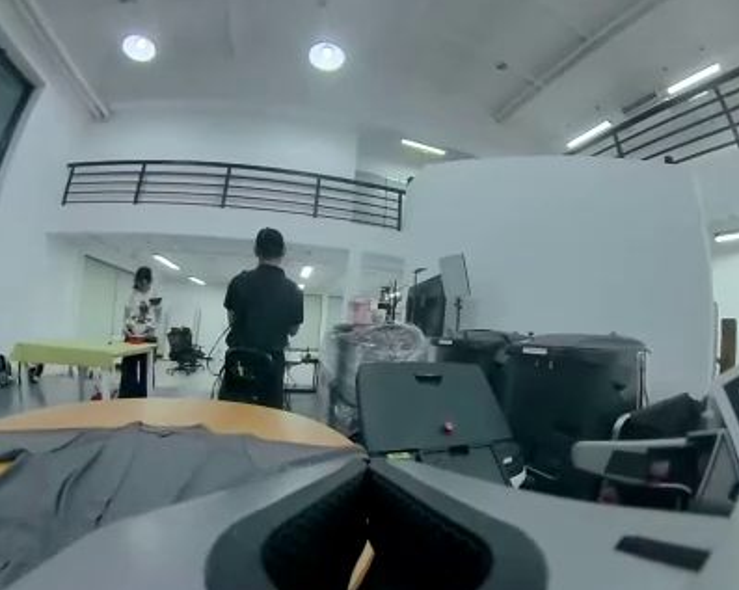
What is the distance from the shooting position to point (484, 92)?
4963 millimetres

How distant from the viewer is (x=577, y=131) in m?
5.38

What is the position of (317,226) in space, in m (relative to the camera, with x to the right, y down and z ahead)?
(-0.834, -1.120, 4.459)

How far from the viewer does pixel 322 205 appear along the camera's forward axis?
184.17 inches

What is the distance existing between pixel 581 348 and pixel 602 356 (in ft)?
0.27

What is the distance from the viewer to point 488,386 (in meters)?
0.98

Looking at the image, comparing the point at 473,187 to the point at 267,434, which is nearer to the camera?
the point at 267,434

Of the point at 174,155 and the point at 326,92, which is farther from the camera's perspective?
the point at 326,92

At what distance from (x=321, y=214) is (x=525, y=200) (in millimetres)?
3263

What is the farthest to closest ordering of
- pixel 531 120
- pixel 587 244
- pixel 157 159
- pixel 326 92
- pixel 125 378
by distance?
pixel 531 120, pixel 326 92, pixel 157 159, pixel 125 378, pixel 587 244

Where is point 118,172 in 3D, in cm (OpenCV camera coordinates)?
(-422.5, -218.9, 364.5)

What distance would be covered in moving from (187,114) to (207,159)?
1146 mm

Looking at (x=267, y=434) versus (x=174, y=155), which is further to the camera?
(x=174, y=155)

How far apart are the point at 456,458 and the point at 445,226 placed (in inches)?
127.76

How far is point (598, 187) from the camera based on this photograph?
5.422ft

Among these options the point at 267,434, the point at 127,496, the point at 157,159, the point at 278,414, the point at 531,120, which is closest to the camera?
the point at 127,496

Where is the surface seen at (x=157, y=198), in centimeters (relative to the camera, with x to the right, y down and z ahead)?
(-346.0, -166.0, 388.0)

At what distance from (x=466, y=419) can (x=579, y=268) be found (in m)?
1.65

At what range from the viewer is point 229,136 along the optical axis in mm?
4361

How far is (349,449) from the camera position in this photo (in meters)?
0.63

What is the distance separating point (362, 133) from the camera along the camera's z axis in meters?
5.31

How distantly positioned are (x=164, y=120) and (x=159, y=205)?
182.9cm

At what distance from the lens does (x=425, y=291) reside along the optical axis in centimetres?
318.1
